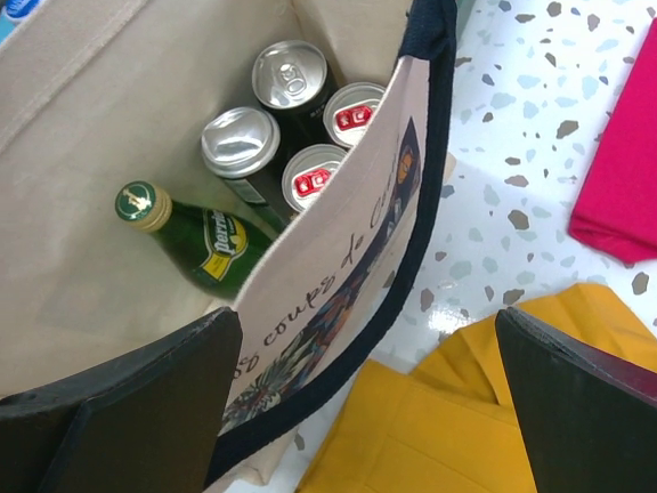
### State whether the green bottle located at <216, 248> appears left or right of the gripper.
Easy: left.

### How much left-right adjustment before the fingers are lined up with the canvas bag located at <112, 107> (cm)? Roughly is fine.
From here, 14 centimeters to the left.

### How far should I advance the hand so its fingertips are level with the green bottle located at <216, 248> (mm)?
Approx. 121 millimeters.

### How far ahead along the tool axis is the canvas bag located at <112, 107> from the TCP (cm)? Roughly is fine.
Close to 14 centimeters.

